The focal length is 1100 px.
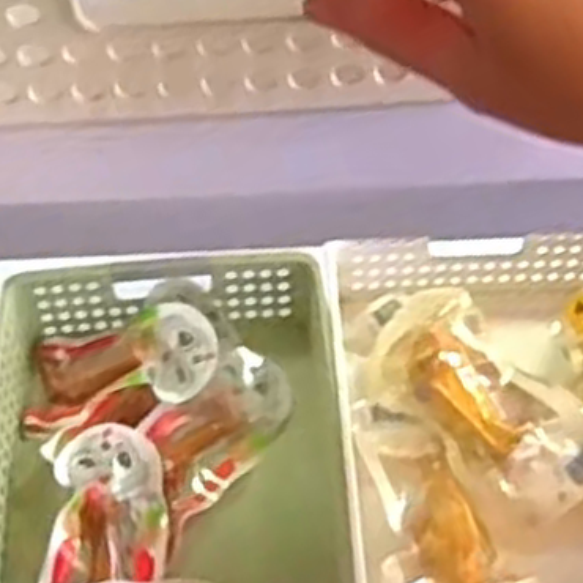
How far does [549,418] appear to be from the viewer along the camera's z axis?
33.44 inches

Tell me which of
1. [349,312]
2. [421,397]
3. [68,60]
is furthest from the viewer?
[349,312]

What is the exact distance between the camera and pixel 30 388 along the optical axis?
0.920 m

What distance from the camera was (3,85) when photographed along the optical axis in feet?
1.130

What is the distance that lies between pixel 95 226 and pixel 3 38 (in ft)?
0.323

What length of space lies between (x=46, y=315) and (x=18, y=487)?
137 millimetres

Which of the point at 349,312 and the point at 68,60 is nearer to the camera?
the point at 68,60

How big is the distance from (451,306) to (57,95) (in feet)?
1.875

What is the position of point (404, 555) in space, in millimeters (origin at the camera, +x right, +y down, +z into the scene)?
(77, 179, 790)

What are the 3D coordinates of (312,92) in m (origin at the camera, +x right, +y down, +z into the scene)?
(0.007, -0.065, 0.355)

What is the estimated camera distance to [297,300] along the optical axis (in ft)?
3.080

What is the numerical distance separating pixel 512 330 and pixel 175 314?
28.6cm

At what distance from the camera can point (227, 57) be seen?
0.341m

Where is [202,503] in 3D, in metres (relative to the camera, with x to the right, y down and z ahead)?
(-0.067, 0.156, 0.849)

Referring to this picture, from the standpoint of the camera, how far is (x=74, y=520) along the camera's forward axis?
0.829 metres

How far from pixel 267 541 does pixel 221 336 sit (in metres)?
0.163

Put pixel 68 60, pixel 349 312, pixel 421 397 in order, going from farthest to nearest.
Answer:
1. pixel 349 312
2. pixel 421 397
3. pixel 68 60

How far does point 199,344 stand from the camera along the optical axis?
89.1 centimetres

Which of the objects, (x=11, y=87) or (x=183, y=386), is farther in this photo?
(x=183, y=386)

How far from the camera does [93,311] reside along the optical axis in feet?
3.048

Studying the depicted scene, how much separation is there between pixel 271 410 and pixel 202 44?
589 millimetres

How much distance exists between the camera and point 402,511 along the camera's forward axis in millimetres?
817
